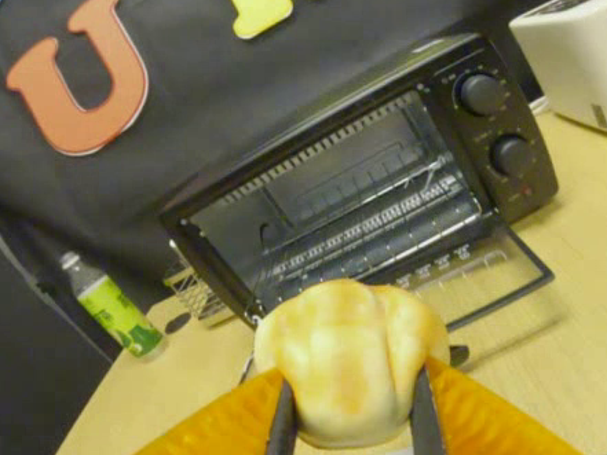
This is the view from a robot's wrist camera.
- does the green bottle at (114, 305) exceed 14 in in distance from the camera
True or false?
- True.
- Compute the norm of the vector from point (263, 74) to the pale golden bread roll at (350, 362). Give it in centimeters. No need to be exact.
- approx 70 cm
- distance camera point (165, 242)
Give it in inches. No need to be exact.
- It's roughly 33 in from the lens.
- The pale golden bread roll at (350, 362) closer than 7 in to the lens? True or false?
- True.
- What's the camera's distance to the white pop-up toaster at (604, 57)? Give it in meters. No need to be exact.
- I'd say 0.32 m.
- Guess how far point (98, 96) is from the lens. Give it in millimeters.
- About 775 mm from the camera.
